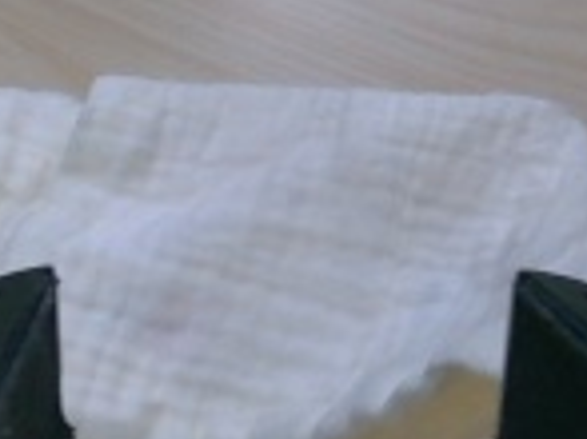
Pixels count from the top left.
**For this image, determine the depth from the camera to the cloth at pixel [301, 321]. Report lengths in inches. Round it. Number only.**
8

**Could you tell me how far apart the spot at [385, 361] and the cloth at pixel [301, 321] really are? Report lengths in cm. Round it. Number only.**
2

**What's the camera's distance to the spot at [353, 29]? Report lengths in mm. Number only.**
291

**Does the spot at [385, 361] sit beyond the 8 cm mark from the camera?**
Yes.

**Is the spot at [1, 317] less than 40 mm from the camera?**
No.

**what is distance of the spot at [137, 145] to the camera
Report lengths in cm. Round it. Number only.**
23

